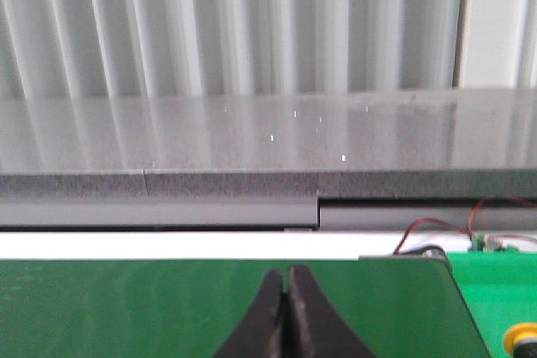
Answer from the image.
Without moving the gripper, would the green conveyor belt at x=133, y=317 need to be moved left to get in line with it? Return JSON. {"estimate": false}
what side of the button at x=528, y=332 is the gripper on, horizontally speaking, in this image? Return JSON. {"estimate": "left"}
